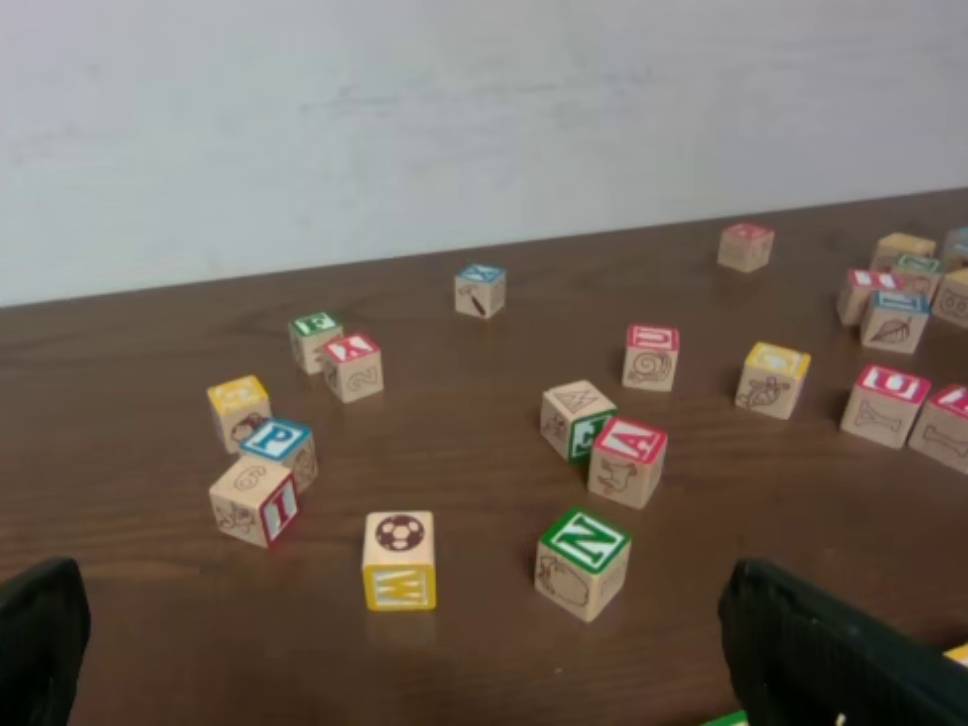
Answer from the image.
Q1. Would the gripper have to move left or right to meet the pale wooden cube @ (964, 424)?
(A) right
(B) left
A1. A

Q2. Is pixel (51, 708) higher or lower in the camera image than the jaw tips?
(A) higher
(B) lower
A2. B

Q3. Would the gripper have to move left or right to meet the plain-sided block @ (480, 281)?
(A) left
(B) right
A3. B

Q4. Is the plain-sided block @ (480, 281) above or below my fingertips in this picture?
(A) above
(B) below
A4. A

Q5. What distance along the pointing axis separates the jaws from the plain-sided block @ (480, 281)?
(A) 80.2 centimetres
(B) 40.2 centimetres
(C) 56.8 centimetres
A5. B

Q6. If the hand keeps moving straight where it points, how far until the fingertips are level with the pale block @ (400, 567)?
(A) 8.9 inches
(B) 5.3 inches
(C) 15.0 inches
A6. B

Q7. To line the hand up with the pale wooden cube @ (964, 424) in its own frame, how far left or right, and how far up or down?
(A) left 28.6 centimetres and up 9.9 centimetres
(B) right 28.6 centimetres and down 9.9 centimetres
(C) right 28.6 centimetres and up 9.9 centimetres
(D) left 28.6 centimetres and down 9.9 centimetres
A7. B

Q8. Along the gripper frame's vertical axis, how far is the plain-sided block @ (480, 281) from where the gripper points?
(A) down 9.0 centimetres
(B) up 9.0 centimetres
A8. A

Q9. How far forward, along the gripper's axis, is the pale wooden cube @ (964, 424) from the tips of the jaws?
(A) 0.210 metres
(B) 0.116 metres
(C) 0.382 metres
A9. A

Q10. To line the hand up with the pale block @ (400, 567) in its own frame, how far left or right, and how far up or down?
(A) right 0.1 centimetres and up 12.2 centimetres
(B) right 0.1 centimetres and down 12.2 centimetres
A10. B

